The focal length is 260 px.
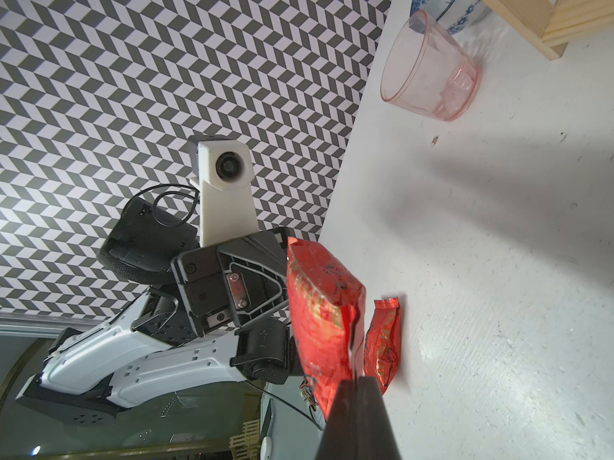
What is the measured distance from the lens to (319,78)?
560mm

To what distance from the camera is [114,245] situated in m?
0.27

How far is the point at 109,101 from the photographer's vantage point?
52.4 cm

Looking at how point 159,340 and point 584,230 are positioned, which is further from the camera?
point 159,340

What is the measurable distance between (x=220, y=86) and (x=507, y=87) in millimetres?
505

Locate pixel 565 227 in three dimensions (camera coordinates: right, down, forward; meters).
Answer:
(0.159, -0.001, 0.140)

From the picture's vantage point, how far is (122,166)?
22.46 inches

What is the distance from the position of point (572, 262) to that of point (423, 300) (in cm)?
12.2

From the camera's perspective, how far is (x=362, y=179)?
41.5 centimetres

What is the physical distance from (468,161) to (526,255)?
96 mm

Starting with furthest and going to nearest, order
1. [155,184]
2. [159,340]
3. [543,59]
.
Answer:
[155,184], [159,340], [543,59]

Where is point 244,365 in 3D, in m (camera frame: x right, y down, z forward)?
(-0.089, 0.188, 0.386)

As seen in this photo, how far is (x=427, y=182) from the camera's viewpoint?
0.27 metres

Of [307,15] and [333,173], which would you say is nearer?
[307,15]

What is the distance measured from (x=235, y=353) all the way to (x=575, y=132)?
0.43m

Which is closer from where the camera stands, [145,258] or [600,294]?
[600,294]

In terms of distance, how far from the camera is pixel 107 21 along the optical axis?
0.49 meters

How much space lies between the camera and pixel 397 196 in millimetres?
313

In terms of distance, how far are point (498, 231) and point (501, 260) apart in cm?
2.1

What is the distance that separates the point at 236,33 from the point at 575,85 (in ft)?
1.76

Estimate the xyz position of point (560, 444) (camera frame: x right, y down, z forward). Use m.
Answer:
(0.140, 0.111, 0.122)

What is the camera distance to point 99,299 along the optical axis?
2.261 feet

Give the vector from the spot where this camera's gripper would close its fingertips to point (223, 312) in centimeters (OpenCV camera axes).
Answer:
(-7.4, 0.6, 11.1)

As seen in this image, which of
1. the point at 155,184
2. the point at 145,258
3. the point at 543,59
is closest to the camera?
the point at 543,59

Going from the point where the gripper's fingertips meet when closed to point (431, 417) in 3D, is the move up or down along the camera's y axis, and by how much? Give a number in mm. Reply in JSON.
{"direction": "down", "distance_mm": 95}

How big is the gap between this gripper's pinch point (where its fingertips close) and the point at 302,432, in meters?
0.43

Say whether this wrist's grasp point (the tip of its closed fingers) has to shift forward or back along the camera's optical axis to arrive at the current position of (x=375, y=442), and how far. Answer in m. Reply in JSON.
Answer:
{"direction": "back", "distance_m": 0.036}
